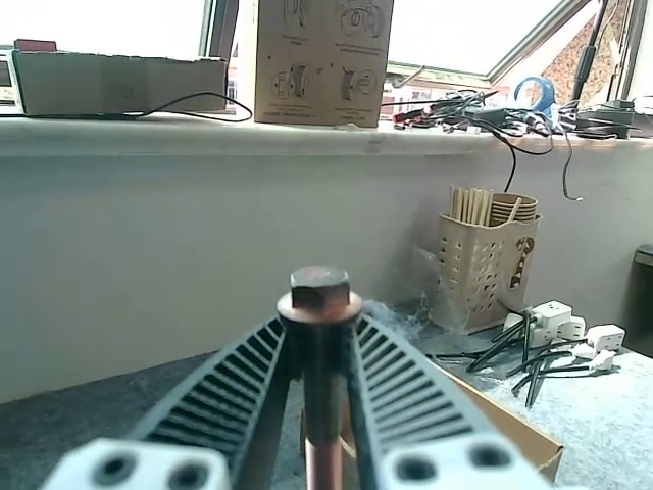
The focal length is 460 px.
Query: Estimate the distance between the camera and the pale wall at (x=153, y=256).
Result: 49.0 cm
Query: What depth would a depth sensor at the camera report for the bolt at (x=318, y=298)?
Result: 12.0 cm
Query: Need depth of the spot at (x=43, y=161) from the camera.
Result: 41.2 cm
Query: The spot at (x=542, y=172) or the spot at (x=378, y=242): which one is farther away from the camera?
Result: the spot at (x=542, y=172)
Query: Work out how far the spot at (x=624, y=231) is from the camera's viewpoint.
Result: 106.3 cm
